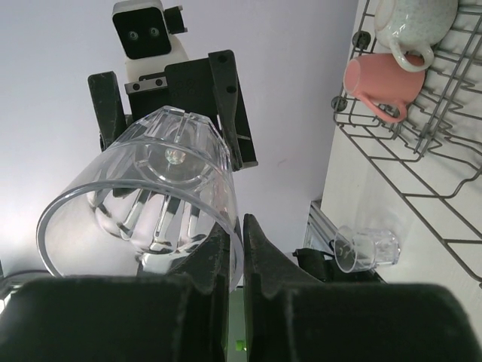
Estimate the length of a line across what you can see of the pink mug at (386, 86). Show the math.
Physical size ~ 12.2 cm
Opposite edges: (347, 66), (413, 100)
Apparent size = sqrt((413 - 347)**2 + (100 - 66)**2) = 74 px
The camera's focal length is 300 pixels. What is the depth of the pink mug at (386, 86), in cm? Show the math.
Depth = focal length * physical size / apparent size = 300 * 12.2 / 74 = 49.5 cm
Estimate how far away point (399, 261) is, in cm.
51.9
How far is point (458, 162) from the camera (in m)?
0.404
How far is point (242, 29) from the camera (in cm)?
74.2
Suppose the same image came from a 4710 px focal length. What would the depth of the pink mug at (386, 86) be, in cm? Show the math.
Depth = focal length * physical size / apparent size = 4710 * 12.2 / 74 = 776.5 cm
